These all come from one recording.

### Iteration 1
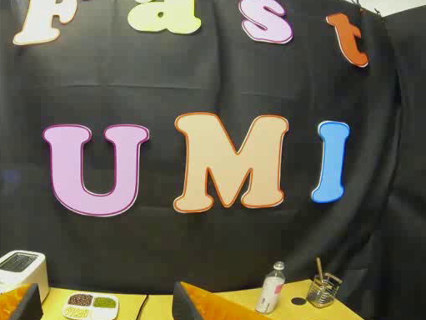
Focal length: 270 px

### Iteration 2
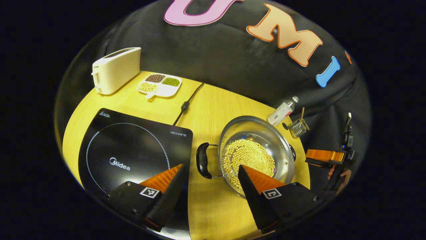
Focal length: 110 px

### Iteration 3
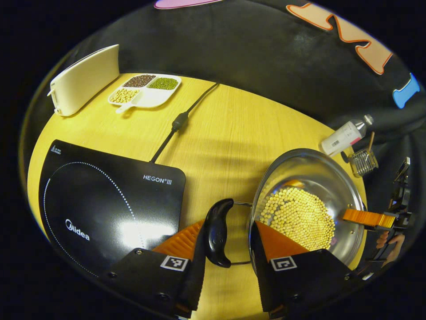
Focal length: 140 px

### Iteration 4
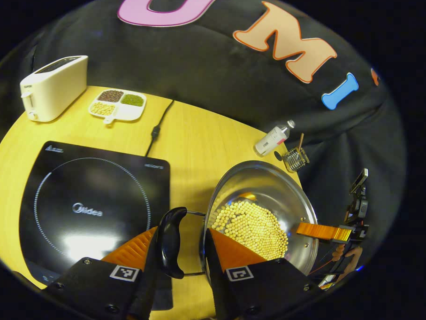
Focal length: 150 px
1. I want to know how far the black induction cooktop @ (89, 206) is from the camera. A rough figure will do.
approximately 15 cm
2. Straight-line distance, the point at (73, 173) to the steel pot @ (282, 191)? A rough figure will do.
approximately 36 cm
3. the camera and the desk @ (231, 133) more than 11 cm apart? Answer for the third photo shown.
yes
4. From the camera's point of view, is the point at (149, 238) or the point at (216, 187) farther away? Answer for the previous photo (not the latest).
the point at (216, 187)
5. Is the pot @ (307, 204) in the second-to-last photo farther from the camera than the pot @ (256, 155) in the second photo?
no
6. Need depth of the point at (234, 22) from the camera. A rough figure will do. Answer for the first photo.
approximately 78 cm
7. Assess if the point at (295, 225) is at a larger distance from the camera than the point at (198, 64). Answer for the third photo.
no
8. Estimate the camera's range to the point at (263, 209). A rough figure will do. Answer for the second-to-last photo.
approximately 19 cm
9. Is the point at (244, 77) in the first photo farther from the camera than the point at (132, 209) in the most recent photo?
yes
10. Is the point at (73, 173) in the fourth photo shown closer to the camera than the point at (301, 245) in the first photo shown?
yes
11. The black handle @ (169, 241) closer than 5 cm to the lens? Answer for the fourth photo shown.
no
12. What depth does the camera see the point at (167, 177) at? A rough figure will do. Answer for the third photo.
approximately 15 cm
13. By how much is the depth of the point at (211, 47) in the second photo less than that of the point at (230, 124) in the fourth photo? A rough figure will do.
26 cm
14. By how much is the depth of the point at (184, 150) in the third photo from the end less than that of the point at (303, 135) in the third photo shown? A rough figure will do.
13 cm
